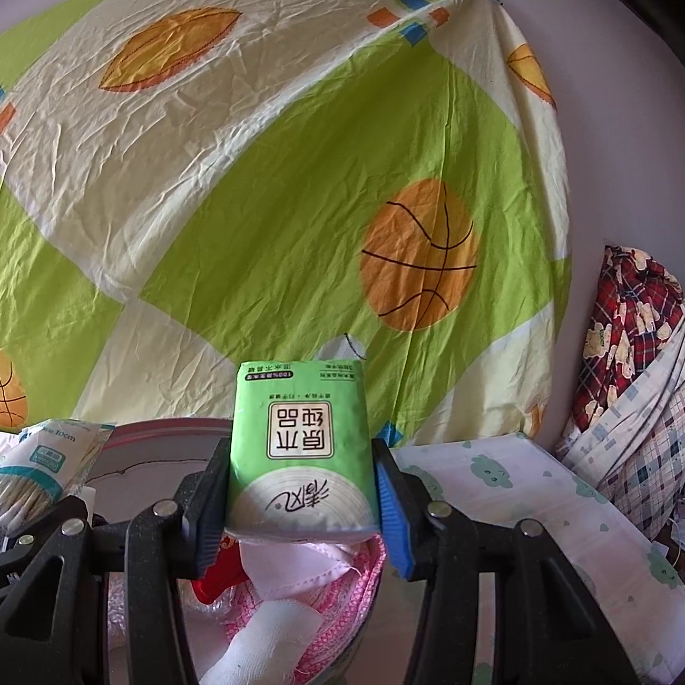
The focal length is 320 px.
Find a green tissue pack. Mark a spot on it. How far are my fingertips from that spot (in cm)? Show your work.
Where the fingertips would meet: at (302, 452), depth ≈ 12.9 cm
Green tissue pack: at (303, 474), depth ≈ 9.8 cm
Forward = object depth − fingertip depth = 9.8 − 12.9 = -3.1 cm
Right of the fingertips ≈ 0.0 cm
Down from the fingertips ≈ -0.1 cm
Total distance = √(forward² + right² + down²) = √((-3.1)² + 0.0² + (-0.1)²) = 3.1 cm
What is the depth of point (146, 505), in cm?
24.8
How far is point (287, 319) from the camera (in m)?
0.326
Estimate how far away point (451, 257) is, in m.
0.308
